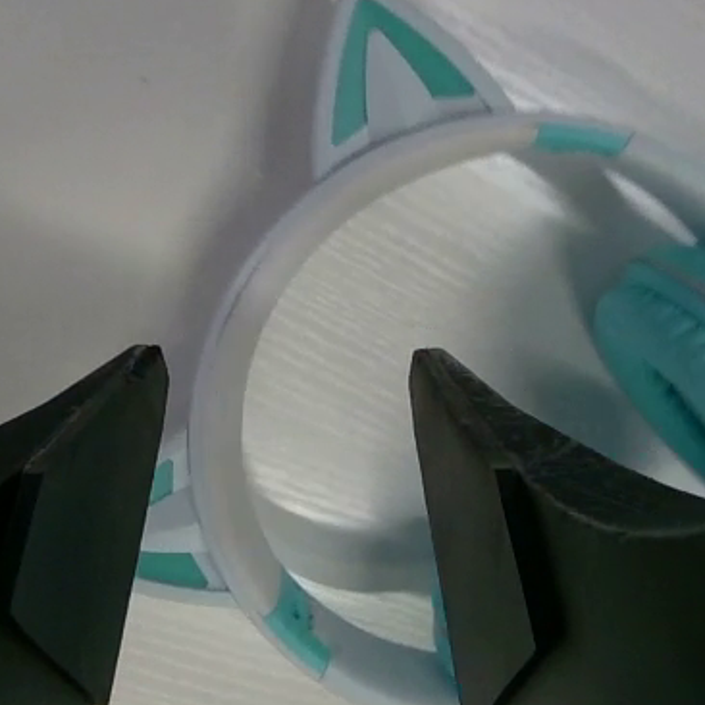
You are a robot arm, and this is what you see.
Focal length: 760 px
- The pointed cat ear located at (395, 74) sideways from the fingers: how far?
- 1.0 inches to the right
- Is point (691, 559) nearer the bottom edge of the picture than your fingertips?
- yes
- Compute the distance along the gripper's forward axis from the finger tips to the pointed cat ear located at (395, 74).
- approx. 2.9 inches
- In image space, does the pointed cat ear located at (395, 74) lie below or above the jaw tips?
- above
